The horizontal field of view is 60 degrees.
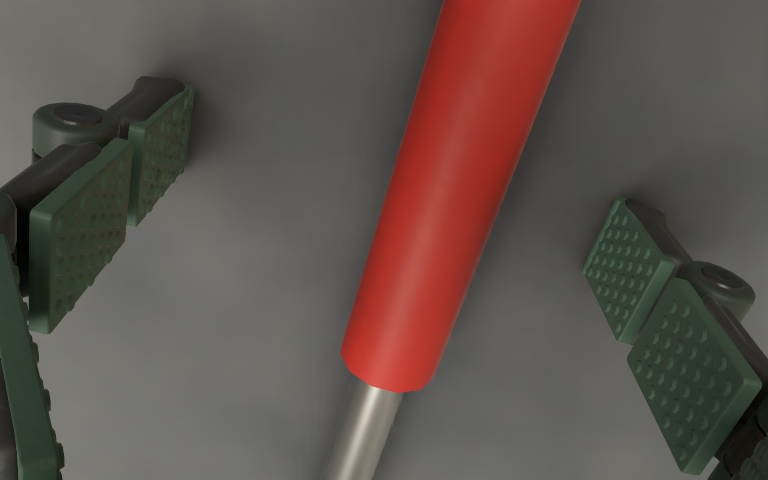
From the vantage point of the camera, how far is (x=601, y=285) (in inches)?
6.94

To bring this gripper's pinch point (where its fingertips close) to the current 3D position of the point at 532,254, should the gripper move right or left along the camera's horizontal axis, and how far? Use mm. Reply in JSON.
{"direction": "right", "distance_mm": 38}

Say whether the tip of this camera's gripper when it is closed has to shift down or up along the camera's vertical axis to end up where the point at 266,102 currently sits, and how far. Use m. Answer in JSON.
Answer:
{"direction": "up", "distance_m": 0.025}

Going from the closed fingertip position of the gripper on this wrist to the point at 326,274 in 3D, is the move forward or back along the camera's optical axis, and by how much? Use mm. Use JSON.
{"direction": "forward", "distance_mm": 24}

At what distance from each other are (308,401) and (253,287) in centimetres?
4.6

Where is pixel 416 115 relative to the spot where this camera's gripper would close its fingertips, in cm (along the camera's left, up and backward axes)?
(-0.3, 1.8, 1.9)

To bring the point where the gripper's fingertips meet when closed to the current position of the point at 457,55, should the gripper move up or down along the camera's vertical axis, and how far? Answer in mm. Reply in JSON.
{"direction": "up", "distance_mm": 28}

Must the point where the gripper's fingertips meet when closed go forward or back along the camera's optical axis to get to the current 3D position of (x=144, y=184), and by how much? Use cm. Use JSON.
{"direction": "back", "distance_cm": 2.3}

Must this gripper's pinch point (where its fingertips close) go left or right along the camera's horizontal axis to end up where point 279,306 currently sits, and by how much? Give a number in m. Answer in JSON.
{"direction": "left", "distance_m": 0.035}

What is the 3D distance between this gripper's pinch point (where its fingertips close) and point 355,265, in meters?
0.031

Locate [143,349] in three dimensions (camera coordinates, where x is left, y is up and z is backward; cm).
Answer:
(7.5, -3.4, -20.9)

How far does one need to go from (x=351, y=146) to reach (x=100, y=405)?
0.409 feet

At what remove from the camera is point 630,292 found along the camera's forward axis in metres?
0.161

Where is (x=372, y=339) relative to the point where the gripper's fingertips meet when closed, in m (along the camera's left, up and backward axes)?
(0.007, -0.036, -0.004)

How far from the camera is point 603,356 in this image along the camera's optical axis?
0.206m

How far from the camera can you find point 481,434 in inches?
8.78

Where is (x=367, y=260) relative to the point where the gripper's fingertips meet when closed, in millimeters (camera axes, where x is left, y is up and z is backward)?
(8, -15, -4)

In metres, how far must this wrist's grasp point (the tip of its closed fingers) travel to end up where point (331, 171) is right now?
0.022

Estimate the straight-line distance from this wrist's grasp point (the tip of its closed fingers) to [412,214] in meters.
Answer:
0.015

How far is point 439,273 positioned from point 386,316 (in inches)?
0.74
